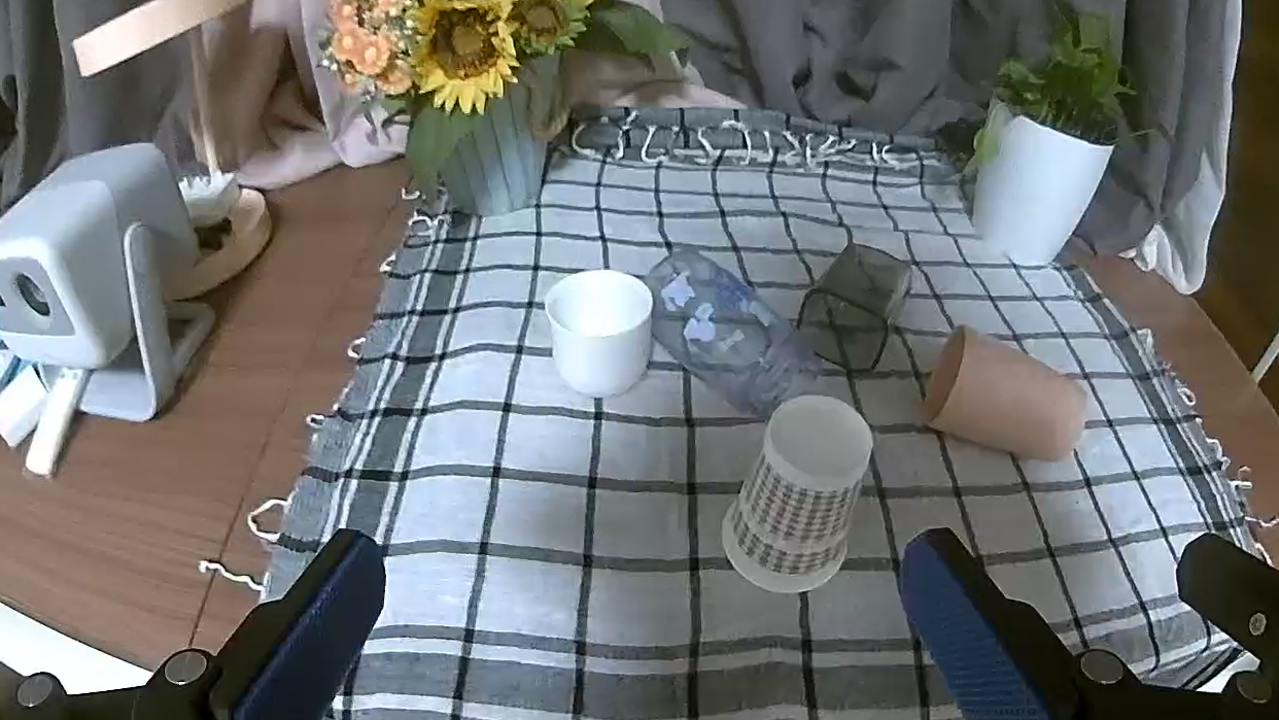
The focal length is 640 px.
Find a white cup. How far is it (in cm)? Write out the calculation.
Location: (599, 331)
Edge pixels: (598, 270), (598, 398)
Span in the image = 398 - 270 = 128 px
Actual span ≈ 8.5 cm
Distance from the camera = focal length * actual span / span in the image = 640 * 8.5 / 128 = 42.5 cm
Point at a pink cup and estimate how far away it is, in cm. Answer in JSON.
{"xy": [1006, 392], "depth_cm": 35.8}
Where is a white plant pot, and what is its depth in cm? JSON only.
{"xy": [1042, 186], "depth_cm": 50.8}
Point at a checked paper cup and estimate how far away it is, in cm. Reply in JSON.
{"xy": [800, 498], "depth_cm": 28.0}
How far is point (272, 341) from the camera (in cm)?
46.9
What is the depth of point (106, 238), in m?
0.319
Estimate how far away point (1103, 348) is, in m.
0.477
